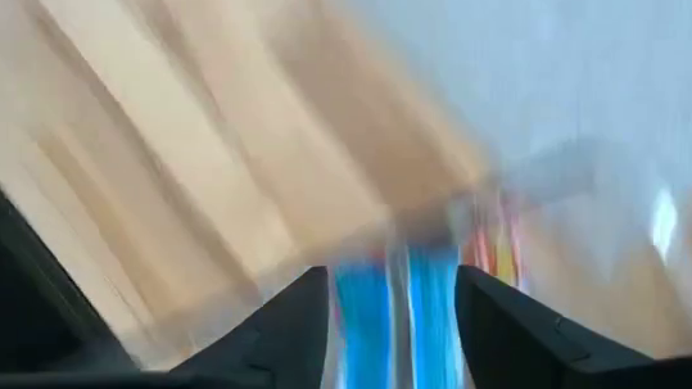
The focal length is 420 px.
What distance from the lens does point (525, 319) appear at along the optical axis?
0.236 ft

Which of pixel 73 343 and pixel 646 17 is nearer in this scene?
pixel 646 17

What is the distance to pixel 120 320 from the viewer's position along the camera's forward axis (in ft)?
0.903

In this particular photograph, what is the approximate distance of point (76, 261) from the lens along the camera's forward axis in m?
0.275

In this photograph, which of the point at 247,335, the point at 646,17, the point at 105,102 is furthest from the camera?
the point at 105,102

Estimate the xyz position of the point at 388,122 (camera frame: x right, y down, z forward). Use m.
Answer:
(0.024, -0.041, 0.243)

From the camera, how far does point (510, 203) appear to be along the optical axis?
23.8 centimetres

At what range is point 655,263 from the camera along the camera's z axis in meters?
0.232

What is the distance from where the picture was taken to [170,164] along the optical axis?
26.0 cm

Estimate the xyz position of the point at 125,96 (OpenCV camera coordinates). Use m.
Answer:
(-0.136, -0.060, 0.259)

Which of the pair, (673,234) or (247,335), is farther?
(673,234)

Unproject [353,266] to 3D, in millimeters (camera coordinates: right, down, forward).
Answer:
(5, 44, 252)

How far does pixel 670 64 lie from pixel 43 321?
41.6 cm

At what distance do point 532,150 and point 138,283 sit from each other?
257mm

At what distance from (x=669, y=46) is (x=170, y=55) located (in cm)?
27.7

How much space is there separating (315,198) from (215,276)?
8.3 centimetres

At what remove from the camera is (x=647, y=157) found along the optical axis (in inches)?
8.89

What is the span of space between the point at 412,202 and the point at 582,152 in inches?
3.83

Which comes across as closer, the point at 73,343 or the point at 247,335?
the point at 247,335

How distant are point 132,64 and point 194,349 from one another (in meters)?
0.184

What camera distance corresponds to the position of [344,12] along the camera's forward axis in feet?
0.784

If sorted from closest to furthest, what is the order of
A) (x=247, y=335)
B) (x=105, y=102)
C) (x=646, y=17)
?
1. (x=247, y=335)
2. (x=646, y=17)
3. (x=105, y=102)

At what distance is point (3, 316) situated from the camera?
286 mm
